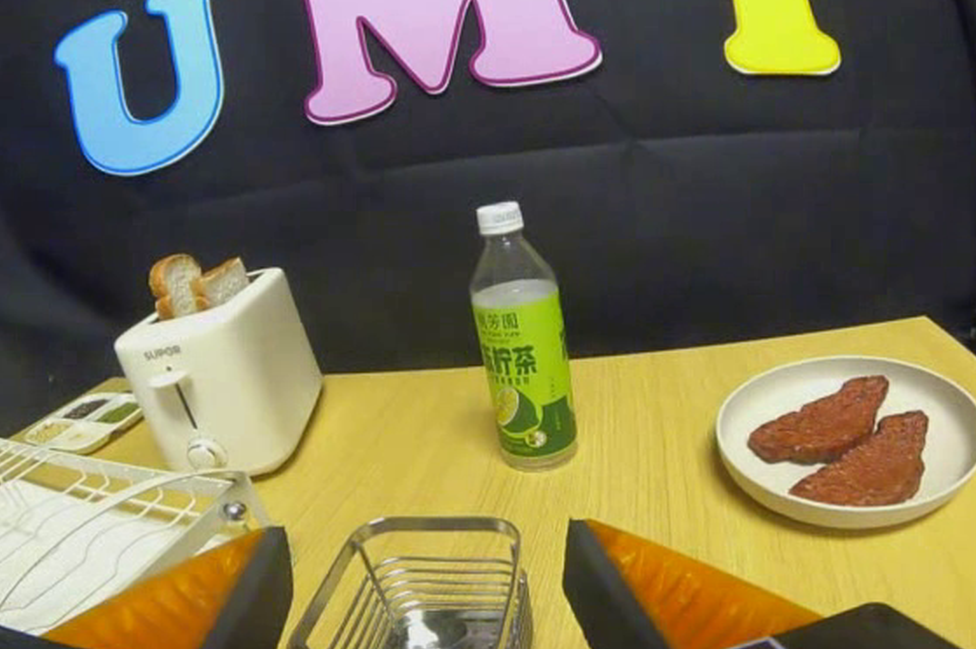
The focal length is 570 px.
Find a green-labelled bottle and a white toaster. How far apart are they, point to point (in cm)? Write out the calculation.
Green-labelled bottle: at (522, 344), depth ≈ 35.9 cm
White toaster: at (220, 377), depth ≈ 42.2 cm
Offset in the image plane ≈ 22.4 cm
Depth offset = 42.2 - 35.9 = 6.3 cm
Total distance = √(offset in the image plane² + depth offset²) = √(22.4² + 6.3²) = 23.3 cm
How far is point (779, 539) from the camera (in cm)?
25.0
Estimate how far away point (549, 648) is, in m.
0.225
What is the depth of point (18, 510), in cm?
41.7
